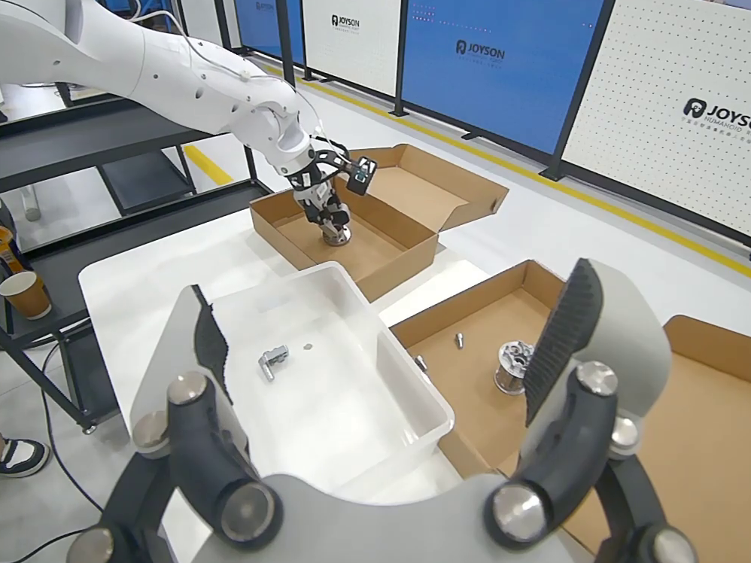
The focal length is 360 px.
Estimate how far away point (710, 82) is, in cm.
147.1
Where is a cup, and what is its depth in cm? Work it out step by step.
Position in the image: (25, 290)
Edge pixels: (12, 275), (40, 317)
Size in the image = √((40 − 12)² + (317 − 275)²) = 50 px
Physical size ≈ 10.6 cm
Distance from the camera = focal length × physical size / size in the image = 360 × 10.6 / 50 = 76.3 cm
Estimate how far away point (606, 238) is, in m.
1.674
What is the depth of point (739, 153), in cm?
148.9
